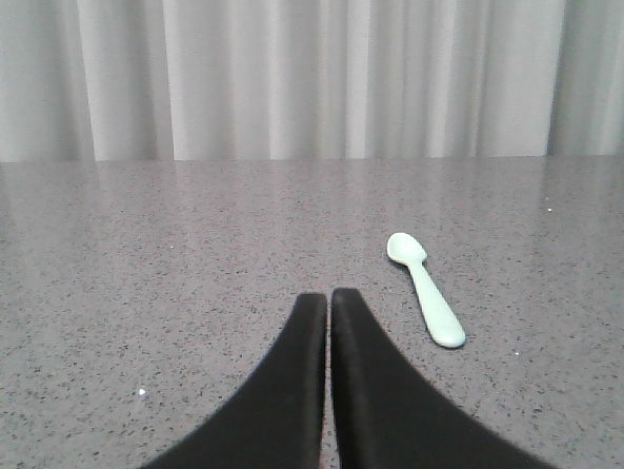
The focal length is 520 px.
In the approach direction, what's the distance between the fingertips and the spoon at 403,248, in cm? 29.6
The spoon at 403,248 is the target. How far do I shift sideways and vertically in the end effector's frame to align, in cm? right 7.2, down 13.6
